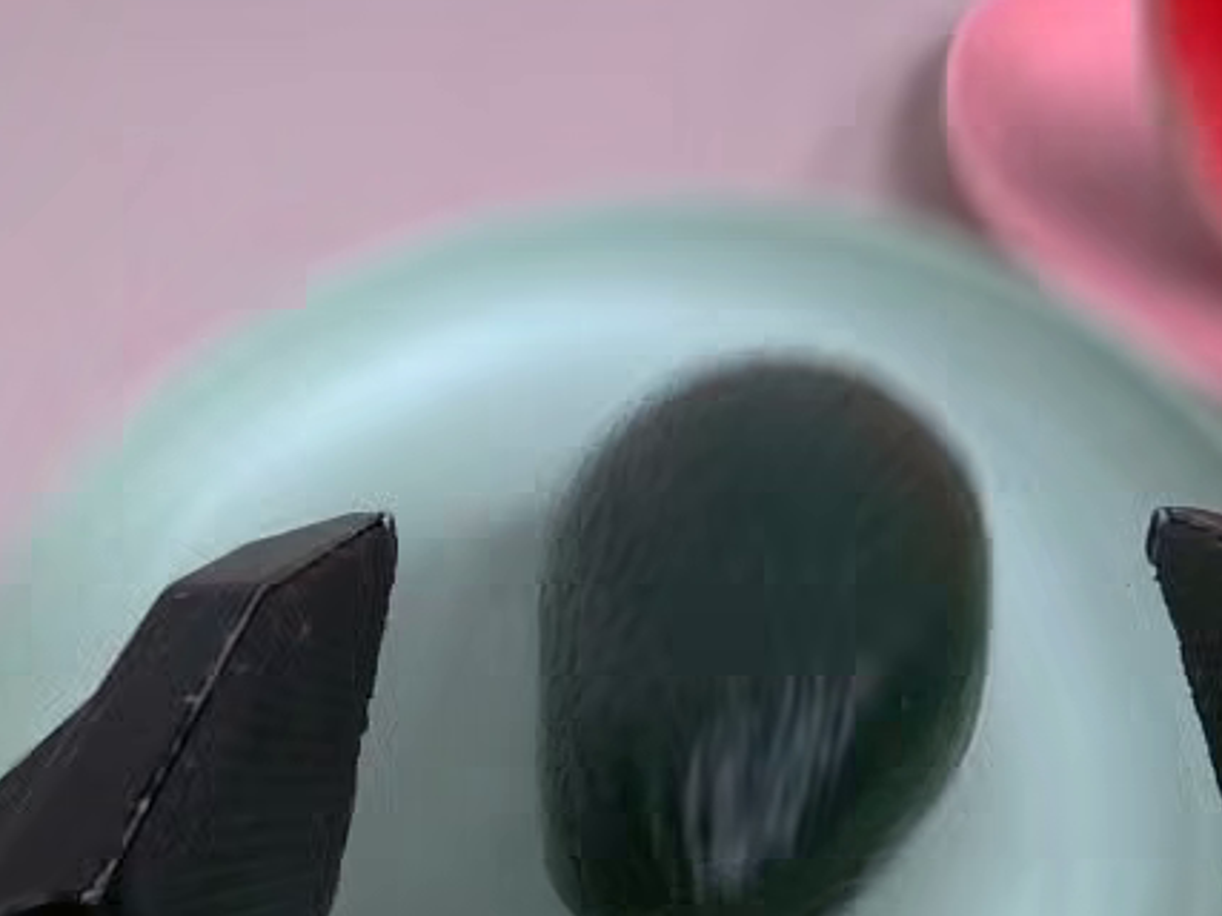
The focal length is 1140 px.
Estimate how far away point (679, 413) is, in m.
0.146
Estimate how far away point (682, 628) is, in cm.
12.0
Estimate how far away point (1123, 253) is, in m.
0.222
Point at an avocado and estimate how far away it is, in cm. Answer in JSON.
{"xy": [762, 656], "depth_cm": 11.6}
